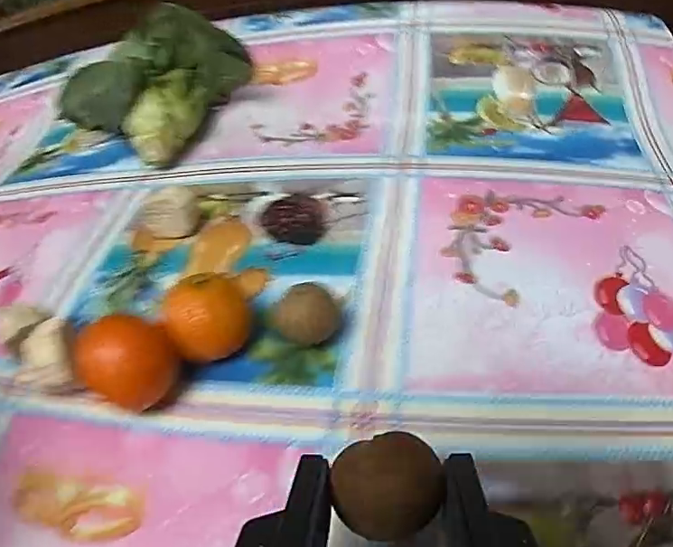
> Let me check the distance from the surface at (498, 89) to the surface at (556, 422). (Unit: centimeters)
22.2 cm.
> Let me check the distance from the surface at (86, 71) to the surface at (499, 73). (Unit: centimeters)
25.8 cm.
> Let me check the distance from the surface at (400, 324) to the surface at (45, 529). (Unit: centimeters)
13.7 cm.
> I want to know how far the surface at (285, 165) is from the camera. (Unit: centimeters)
28.0 cm.
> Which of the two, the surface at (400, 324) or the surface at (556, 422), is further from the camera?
The surface at (400, 324).
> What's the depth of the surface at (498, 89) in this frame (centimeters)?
30.9 cm.
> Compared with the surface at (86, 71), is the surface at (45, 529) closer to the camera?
Yes.
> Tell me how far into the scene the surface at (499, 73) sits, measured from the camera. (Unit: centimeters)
31.4 cm.
